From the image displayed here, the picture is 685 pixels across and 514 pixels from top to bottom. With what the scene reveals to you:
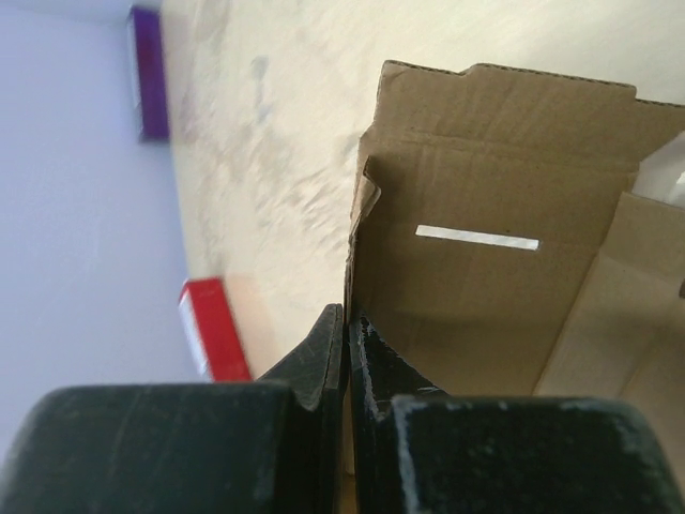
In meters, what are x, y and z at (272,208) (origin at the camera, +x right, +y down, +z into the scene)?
(-0.068, -0.047, 0.362)

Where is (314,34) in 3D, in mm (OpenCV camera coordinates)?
(-25, -153, 280)

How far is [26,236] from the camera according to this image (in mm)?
568

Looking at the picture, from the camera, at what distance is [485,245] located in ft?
0.45

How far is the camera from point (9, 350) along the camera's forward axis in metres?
0.55

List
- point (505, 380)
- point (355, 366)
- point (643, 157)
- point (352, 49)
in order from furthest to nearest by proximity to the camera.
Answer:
point (352, 49) > point (505, 380) > point (643, 157) > point (355, 366)

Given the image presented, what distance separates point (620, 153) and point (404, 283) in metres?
0.07

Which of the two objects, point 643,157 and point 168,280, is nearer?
point 643,157

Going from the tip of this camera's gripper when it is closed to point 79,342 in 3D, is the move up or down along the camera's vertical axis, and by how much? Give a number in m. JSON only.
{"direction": "down", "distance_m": 0.094}

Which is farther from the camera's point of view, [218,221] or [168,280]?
[168,280]

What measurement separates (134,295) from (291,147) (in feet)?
1.45

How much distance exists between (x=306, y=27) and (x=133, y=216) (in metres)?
0.47

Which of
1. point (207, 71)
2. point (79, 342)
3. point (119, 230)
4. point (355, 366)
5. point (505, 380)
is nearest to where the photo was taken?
point (355, 366)

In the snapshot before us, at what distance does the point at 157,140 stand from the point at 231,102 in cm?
29.2

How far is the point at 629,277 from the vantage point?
128 millimetres

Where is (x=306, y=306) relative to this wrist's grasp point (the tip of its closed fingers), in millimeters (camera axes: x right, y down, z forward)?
(-33, 16, 181)

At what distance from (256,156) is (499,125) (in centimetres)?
29.9

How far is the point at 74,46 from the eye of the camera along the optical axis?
61.6cm

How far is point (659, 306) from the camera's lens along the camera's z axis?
12.2cm

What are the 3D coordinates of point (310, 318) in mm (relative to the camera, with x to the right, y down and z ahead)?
(-31, 43, 327)

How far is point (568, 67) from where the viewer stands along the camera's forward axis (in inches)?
5.81

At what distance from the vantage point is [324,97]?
0.28 meters

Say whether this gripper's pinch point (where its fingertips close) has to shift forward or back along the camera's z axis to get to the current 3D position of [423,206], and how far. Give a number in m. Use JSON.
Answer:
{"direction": "back", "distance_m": 0.023}

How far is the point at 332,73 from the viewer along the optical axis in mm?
267

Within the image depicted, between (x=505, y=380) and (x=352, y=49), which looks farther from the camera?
(x=352, y=49)

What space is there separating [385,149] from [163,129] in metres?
0.62

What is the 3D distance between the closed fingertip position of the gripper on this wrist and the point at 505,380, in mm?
68
